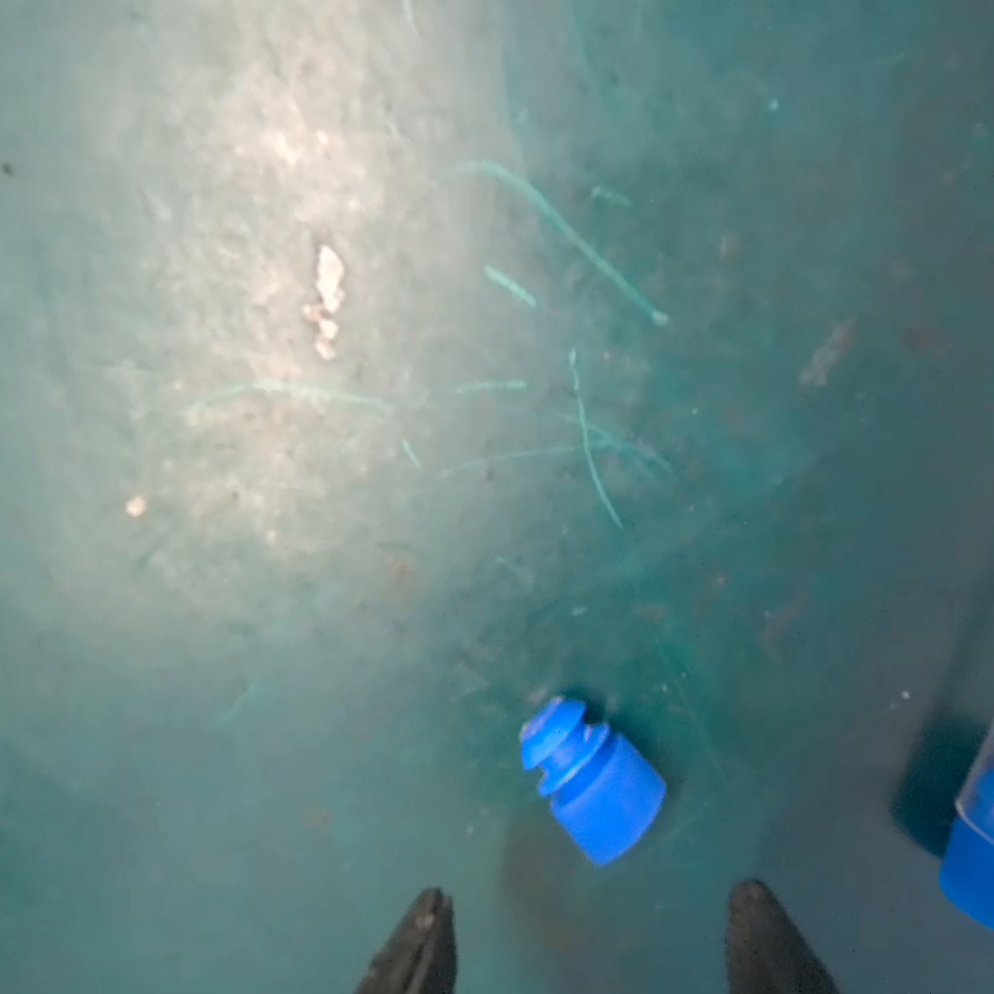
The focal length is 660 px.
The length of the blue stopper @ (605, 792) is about 25 millimetres.
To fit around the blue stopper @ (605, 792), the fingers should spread 16 millimetres.
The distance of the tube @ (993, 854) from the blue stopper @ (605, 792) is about 60 millimetres.
